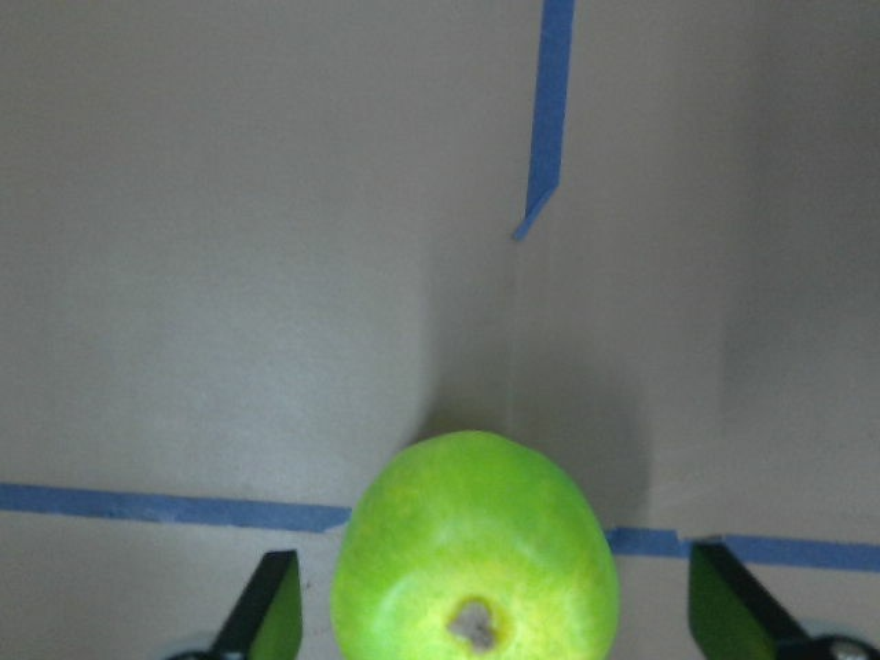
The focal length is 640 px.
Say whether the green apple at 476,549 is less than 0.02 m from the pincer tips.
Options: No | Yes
Yes

